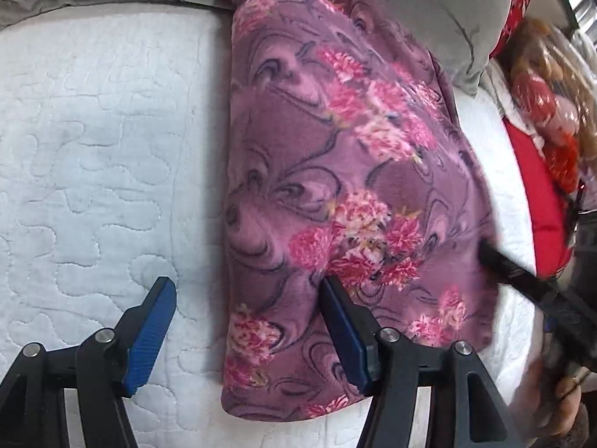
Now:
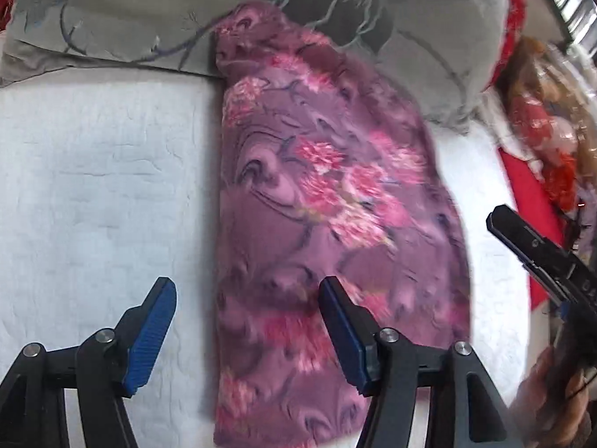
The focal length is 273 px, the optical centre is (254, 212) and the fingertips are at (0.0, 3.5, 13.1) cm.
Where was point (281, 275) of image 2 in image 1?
[307, 178]
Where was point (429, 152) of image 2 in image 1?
[445, 92]
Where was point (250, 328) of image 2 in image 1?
[272, 244]
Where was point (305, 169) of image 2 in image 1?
[328, 73]
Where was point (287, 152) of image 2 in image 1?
[307, 54]
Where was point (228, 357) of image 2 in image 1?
[243, 288]
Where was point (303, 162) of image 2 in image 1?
[325, 66]
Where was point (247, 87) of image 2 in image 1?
[260, 0]
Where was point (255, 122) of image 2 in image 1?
[271, 26]
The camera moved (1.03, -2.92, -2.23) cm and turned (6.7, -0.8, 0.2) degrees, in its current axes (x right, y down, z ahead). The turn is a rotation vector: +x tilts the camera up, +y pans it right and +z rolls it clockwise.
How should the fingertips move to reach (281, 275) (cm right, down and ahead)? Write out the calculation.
In image 1: (307, 178)
Lens distortion: small
Without the rotation = (307, 178) rotated by (-6.7, 0.8, -0.2) degrees = (310, 210)
Parallax in y = 210 - 275 = -65 px
Pixels from centre = 210 - 212 = -2 px
Depth = (focal length × move down - pixels from centre × move ahead) / parallax = (273 × (-2.92) - (-2) × (-2.23)) / (-65) = (-797.16 - 4.46) / (-65) = -801.62 / (-65) = 12.3 cm
Right of the camera = (x - centre x) × depth / focal length = (281 - 254) × 12.3 / 273 = 1.2 cm
Down from the camera = (y - centre y) × depth / focal length = (275 - 212) × 12.3 / 273 = 2.8 cm
Offset = (right, down, depth) - fingertips = (1.2, 2.8, 12.3) - (0.0, 3.5, 13.1) = (1.2, -0.7, -0.8) cm
Between the fingers? yes
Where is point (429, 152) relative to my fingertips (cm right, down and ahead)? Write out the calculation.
In image 1: (445, 92)
Lens distortion: too large to triangulate
Depth ≈ 22.5 cm
Right of the camera ≈ 17.3 cm
Down from the camera ≈ -5.9 cm
Offset = (right, down, depth) - fingertips = (17.3, -5.9, 22.5) - (0.0, 3.5, 13.1) = (17.3, -9.4, 9.4) cm
Between the fingers? no
